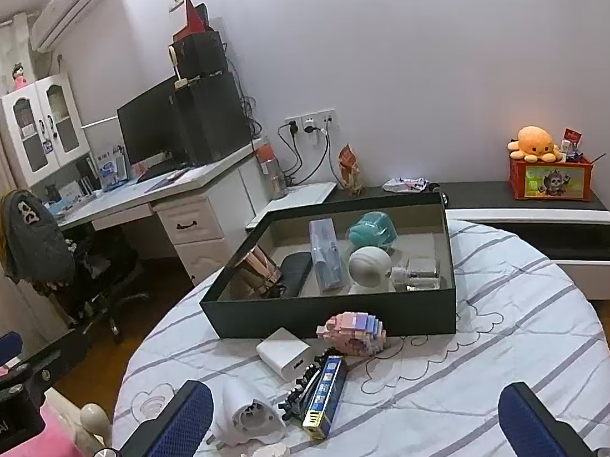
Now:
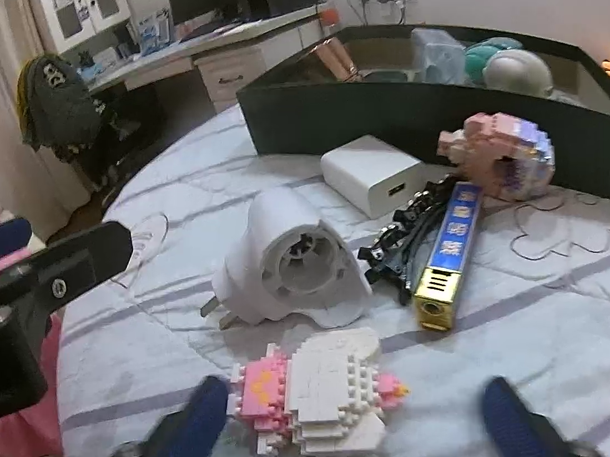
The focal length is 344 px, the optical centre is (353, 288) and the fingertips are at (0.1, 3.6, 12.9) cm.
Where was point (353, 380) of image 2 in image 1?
out of view
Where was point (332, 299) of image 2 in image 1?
[269, 430]
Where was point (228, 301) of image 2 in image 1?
[220, 437]
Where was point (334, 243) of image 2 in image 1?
[264, 406]
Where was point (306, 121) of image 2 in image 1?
[245, 320]
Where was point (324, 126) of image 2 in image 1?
[256, 322]
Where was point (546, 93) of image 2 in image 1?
[386, 276]
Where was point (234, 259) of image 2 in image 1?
[219, 418]
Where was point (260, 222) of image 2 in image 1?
[228, 400]
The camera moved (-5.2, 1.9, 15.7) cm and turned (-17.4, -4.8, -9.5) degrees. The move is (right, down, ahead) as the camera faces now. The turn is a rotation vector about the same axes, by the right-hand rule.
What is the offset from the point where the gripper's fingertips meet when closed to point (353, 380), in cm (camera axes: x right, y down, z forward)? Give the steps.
Same point in image 1: out of view, so can't triangulate
Estimated depth ≈ 10.2 cm
Right of the camera = (x - centre x) · depth / focal length = (353 - 353) · 10.2 / 344 = 0.0 cm
Down from the camera = (y - centre y) · depth / focal length = (380 - 288) · 10.2 / 344 = 2.7 cm
From the fingertips = (right, down, depth) - fingertips = (0.0, 2.7, 10.2) - (0.1, 3.6, 12.9) = (-0.1, -0.9, -2.7) cm
Is that point where the fingertips would close? maybe
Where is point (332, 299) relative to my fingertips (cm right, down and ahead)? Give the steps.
Same point in image 1: (269, 430)
Lens distortion: too large to triangulate
Estimated depth ≈ 14.7 cm
Right of the camera = (x - centre x) · depth / focal length = (332 - 353) · 14.7 / 344 = -0.9 cm
Down from the camera = (y - centre y) · depth / focal length = (299 - 288) · 14.7 / 344 = 0.5 cm
From the fingertips = (right, down, depth) - fingertips = (-0.9, 0.5, 14.7) - (0.1, 3.6, 12.9) = (-1.0, -3.1, 1.8) cm
Is that point where the fingertips would close? no
